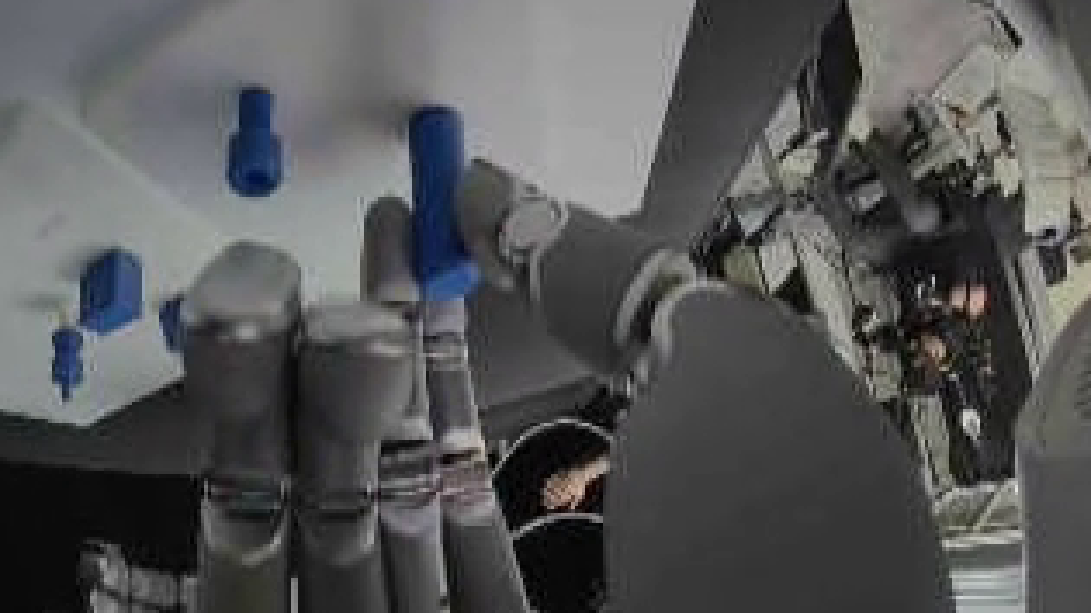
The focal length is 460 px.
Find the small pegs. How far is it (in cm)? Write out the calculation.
Location: (254, 140)
Edge pixels: (254, 88), (254, 199)
Span in pixels = 199 - 88 = 111 px
Real span ≈ 2.1 cm
Distance from the camera = focal length * real span / span in pixels = 460 * 2.1 / 111 = 8.7 cm
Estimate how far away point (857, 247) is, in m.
1.962
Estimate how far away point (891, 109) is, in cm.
181.0
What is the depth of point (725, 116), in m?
0.168
